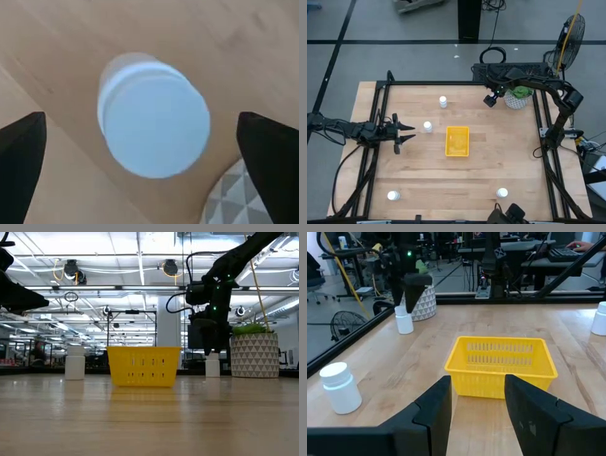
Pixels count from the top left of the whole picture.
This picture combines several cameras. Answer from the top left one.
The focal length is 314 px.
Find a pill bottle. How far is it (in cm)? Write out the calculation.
Position in the image: (153, 116)
Edges: (111, 153), (185, 78)
Apparent size = sqrt((185 - 111)^2 + (153 - 78)^2) = 105 px
Physical size ≈ 3.4 cm
Depth = focal length * physical size / apparent size = 314 * 3.4 / 105 = 10.2 cm
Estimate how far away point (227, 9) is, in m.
0.166
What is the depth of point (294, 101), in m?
0.173
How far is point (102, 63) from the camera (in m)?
0.169
